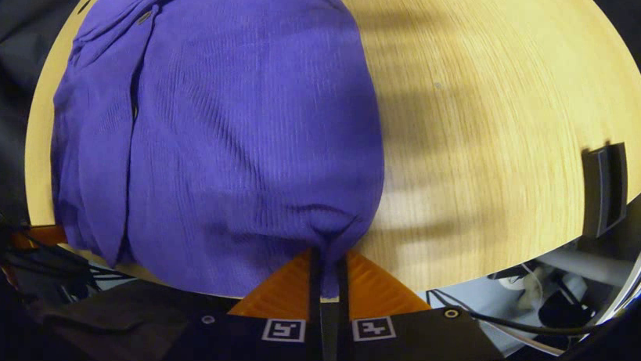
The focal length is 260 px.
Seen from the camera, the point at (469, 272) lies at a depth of 5.1 in.
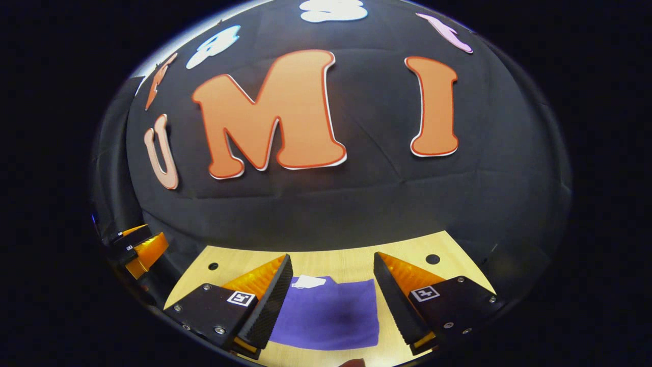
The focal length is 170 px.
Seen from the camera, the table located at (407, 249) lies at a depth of 20.3 in.
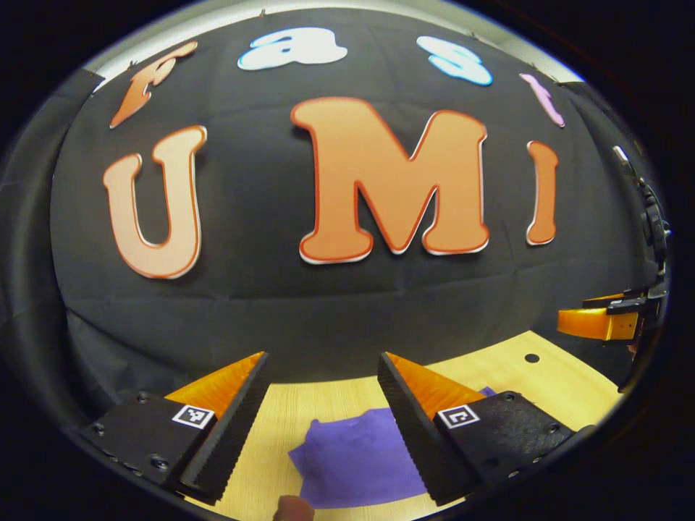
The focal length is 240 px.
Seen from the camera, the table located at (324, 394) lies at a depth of 19.2 in.
